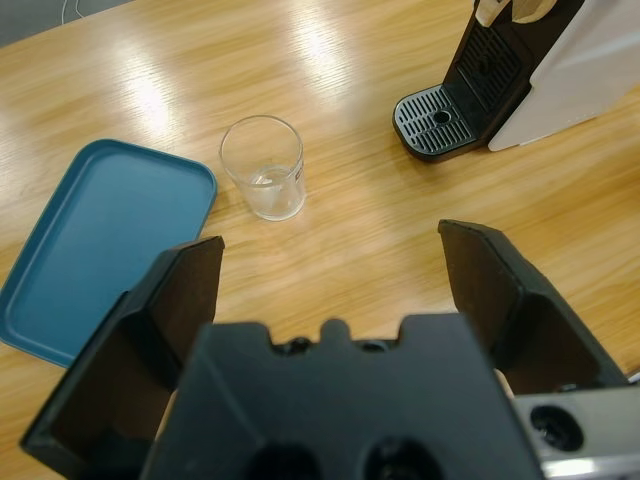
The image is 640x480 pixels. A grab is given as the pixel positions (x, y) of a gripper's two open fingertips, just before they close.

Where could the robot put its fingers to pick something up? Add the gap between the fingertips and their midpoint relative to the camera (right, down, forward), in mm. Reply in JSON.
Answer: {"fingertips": [[219, 174], [308, 149]], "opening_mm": 90, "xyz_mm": [-61, -95, 290]}

